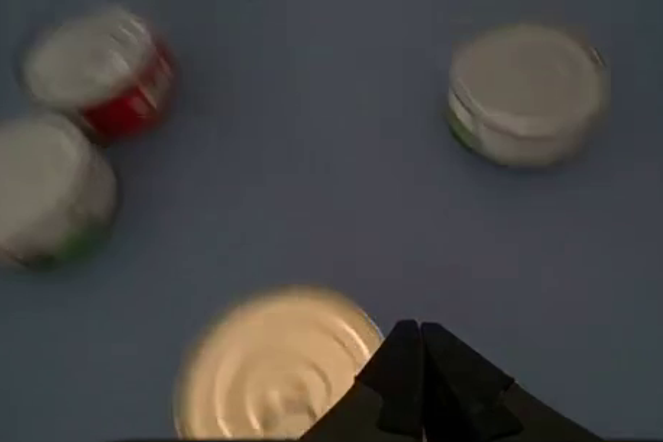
Determine whether the gripper is lined up with the silver-lidded tin at (278, 360) to a tolerance of 0.04 m.
No

State the gripper-frame displacement from the fingertips to the red-sided tin at (97, 67). Use m.
Left: 0.18 m, up: 0.07 m, forward: 0.20 m

Going 0.03 m along the direction the fingers point: short of the silver-lidded tin at (278, 360) still?
Yes

